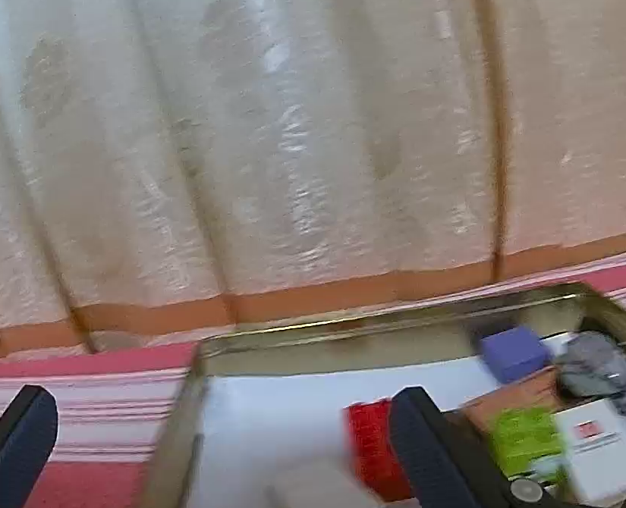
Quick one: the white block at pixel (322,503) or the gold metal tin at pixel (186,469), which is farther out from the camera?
The gold metal tin is farther.
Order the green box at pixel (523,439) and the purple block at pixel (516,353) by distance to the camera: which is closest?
Looks like the green box.
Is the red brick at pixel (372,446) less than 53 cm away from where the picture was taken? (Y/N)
Y
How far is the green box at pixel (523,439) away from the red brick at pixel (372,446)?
7.9 cm or so.
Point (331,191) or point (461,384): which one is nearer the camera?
Point (461,384) is closer to the camera.
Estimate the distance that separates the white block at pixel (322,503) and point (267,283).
Best guess: 26.4 cm.
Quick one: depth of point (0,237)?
That's 35.8 cm.
